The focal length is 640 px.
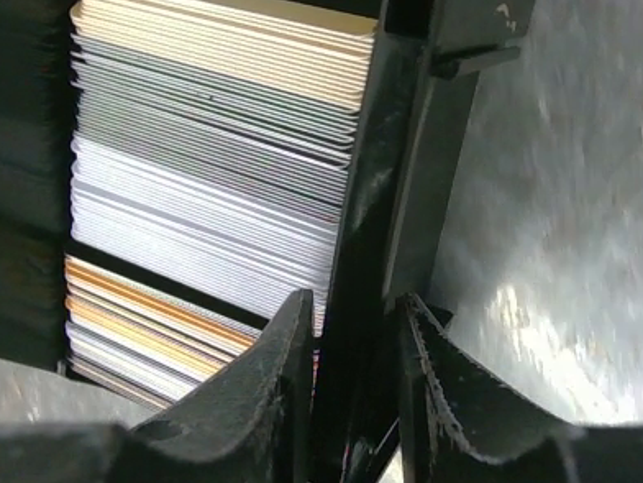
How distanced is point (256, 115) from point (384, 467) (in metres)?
0.094

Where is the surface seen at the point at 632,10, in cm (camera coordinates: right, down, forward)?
(7.5, -5.5, 14.8)

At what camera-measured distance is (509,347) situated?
0.619 feet

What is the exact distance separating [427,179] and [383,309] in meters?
0.030

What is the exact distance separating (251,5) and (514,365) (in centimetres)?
12.5

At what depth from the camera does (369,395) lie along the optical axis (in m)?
0.138

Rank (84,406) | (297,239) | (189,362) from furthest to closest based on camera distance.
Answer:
1. (84,406)
2. (189,362)
3. (297,239)

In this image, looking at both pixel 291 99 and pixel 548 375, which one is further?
pixel 548 375

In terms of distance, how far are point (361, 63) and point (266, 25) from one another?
26 millimetres

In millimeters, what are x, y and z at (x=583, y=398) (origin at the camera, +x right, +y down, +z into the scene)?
(76, 46, 182)

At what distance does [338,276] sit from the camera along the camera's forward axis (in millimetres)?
129

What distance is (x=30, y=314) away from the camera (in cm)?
20.0

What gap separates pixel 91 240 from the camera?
0.201 m

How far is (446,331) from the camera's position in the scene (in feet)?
0.645

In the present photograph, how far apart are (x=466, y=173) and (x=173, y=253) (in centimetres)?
8.8

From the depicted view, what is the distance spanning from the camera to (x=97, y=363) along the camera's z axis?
20.7 centimetres

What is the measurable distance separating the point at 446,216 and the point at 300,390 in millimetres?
85

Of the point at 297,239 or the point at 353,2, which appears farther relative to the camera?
the point at 297,239

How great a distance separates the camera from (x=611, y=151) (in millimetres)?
160

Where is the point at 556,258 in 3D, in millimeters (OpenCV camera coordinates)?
(65, 5, 174)

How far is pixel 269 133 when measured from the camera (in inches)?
6.48

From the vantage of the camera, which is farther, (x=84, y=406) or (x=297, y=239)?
(x=84, y=406)

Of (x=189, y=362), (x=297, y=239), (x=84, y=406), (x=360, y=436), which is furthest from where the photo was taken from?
(x=84, y=406)
